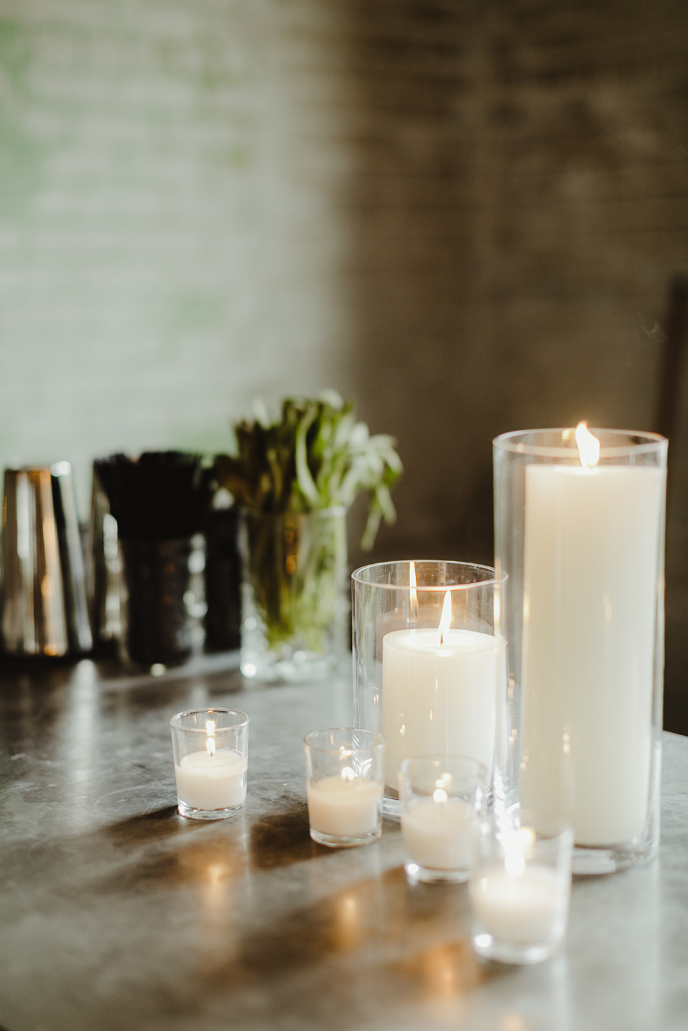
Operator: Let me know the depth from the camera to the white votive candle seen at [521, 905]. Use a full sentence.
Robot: The estimated depth of the white votive candle seen at [521, 905] from the camera is 83.3 cm.
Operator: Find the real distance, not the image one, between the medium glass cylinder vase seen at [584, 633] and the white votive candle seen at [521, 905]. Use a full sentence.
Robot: The vector from the medium glass cylinder vase seen at [584, 633] to the white votive candle seen at [521, 905] has a length of 16.2 cm.
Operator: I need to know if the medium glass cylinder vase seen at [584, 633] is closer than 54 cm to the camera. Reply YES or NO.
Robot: NO.
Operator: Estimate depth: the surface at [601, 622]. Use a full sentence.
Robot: The depth of the surface at [601, 622] is 90.5 cm.
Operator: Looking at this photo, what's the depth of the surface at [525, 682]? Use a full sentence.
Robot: The camera's distance to the surface at [525, 682] comes out to 93.6 cm.
